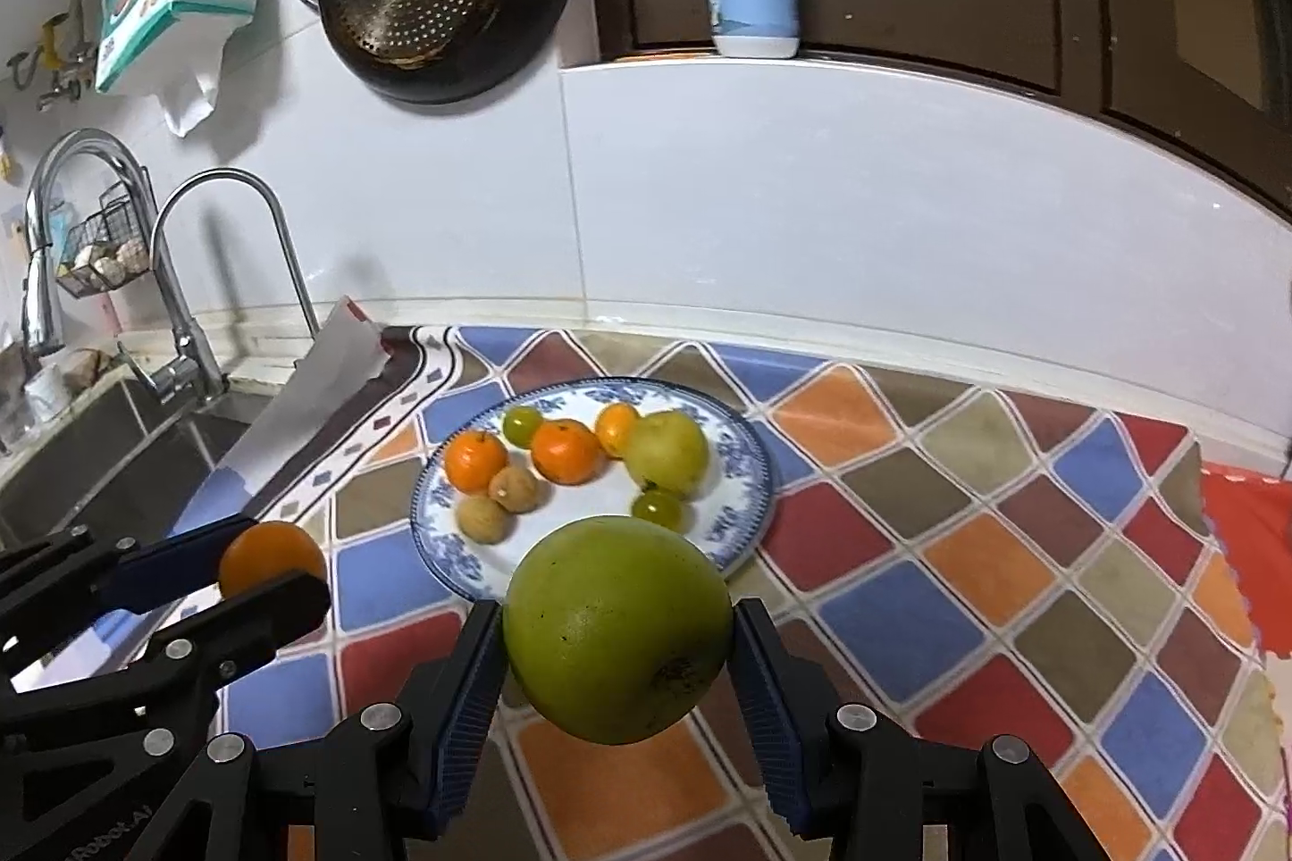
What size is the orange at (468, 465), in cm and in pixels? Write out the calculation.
True size ≈ 4.0 cm
Edge pixels: (453, 485), (493, 434)
Apparent size = √((493 − 453)² + (485 − 434)²) = 65 px
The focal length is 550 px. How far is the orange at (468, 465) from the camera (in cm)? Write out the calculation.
Distance = focal length × true size ÷ apparent size = 550 × 4.0 ÷ 65 = 33.8 cm
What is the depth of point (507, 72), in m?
0.32
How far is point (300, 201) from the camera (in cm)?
44.8
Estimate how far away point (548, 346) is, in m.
0.43
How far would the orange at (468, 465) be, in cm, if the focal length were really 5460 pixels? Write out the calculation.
Distance = focal length × true size ÷ apparent size = 5460 × 4.0 ÷ 65 = 336.0 cm
